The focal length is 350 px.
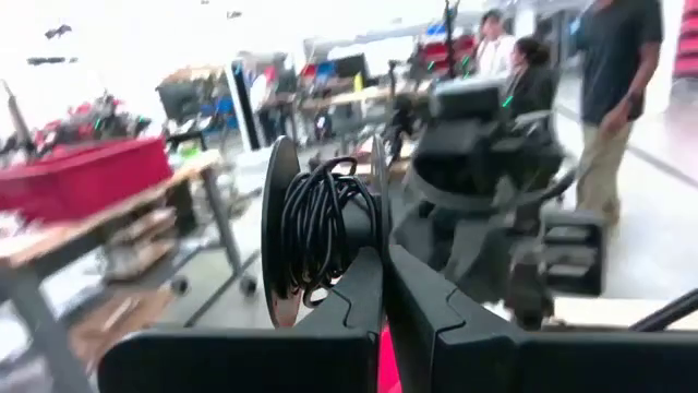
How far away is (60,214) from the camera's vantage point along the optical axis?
123.4cm

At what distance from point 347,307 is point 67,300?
232.0cm

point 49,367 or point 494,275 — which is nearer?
point 494,275

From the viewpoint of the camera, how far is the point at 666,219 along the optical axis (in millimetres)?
2508

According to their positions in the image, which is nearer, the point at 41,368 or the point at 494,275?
the point at 494,275

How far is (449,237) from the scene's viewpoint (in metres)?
0.242

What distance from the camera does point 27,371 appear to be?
4.481ft

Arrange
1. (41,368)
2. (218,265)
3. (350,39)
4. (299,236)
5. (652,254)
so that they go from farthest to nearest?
(350,39)
(218,265)
(652,254)
(41,368)
(299,236)

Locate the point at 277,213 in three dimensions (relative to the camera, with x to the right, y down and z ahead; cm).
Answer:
(-2.4, 0.5, 11.7)

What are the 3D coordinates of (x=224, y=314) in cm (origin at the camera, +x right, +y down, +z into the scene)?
(-81.2, 73.7, 224.8)

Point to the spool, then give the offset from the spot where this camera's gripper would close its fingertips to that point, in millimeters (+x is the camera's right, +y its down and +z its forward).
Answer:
(311, 228), offset (-23, -10, 5)

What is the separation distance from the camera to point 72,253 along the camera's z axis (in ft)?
5.995

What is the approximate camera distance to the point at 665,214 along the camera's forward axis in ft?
8.423

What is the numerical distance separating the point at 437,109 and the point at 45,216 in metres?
1.517

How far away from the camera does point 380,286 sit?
0.249 ft

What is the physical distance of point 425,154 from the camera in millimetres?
242

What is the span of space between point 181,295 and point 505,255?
274.2 centimetres

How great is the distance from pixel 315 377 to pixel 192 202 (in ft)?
13.265
